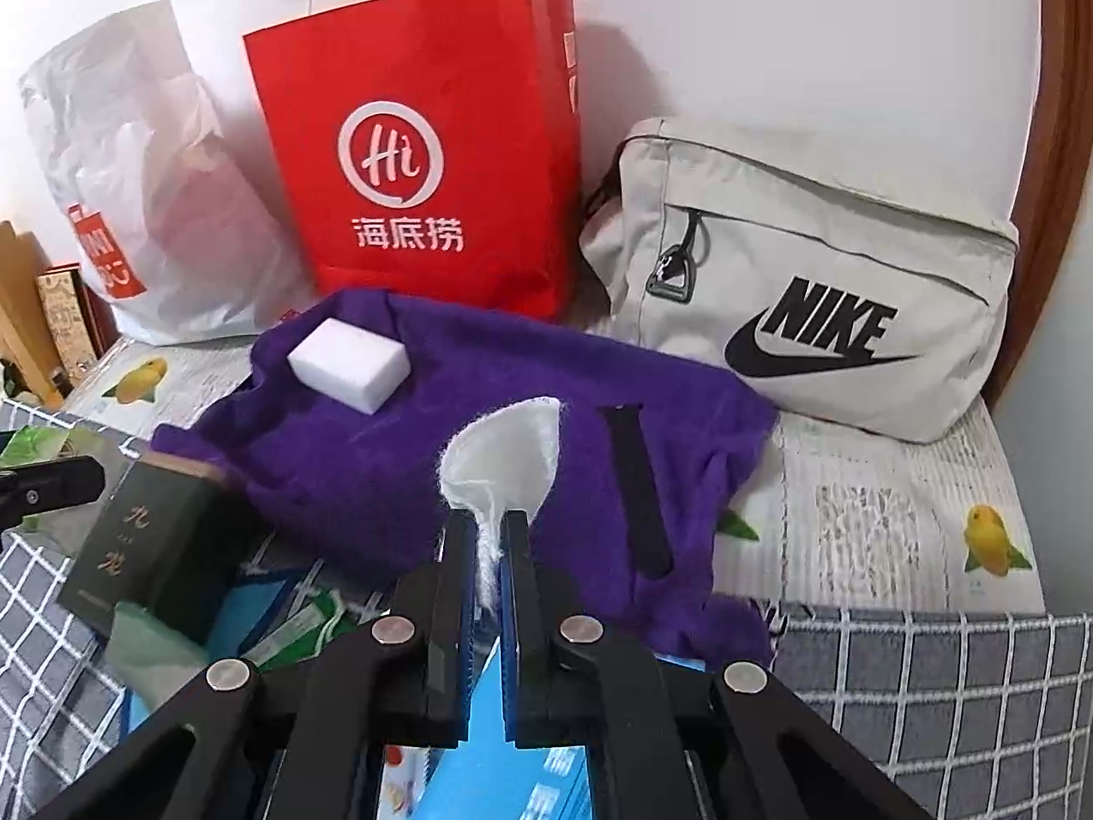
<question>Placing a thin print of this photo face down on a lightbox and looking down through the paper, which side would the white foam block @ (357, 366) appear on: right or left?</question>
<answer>Right</answer>
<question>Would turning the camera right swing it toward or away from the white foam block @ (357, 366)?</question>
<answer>Away from</answer>
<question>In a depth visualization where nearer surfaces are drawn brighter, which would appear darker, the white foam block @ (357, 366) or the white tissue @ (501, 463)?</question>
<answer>The white foam block</answer>
